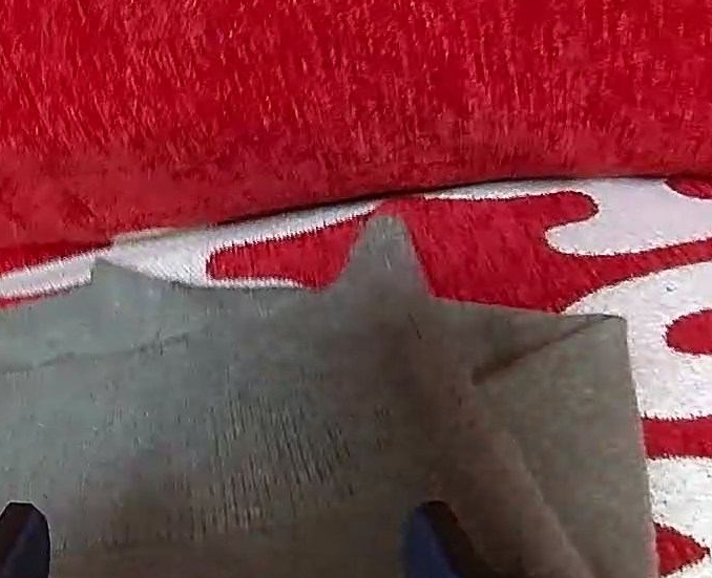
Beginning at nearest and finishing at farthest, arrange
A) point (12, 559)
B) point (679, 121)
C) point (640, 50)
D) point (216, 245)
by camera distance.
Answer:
point (12, 559) < point (640, 50) < point (679, 121) < point (216, 245)

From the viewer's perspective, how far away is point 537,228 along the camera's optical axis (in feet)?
0.789

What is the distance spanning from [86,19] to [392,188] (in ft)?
0.415

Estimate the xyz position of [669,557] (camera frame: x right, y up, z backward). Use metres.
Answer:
(0.084, -0.065, -0.143)

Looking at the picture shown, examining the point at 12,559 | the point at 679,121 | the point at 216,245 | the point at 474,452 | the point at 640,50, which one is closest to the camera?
the point at 12,559

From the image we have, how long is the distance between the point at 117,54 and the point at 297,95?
0.177ft

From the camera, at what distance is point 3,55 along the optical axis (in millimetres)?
165

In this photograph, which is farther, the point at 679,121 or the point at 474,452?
the point at 679,121

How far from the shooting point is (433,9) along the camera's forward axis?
6.65 inches

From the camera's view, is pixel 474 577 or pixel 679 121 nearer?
pixel 474 577

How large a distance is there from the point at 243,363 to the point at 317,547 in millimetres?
64

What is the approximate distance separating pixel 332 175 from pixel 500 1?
85 millimetres

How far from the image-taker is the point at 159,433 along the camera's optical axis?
0.171 m

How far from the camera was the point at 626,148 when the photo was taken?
0.708 ft

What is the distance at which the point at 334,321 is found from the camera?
0.622 feet

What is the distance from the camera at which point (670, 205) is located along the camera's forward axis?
9.60 inches

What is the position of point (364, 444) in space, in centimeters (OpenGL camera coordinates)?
(0.3, -3.8, -15.8)

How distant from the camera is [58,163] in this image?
19.4 centimetres

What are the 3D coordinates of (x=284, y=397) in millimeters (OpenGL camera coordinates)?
(-19, -29, -174)

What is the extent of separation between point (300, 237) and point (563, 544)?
15.7 centimetres

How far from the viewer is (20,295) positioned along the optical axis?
9.66 inches

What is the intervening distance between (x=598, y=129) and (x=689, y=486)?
4.60 inches

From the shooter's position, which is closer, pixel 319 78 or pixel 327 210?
pixel 319 78
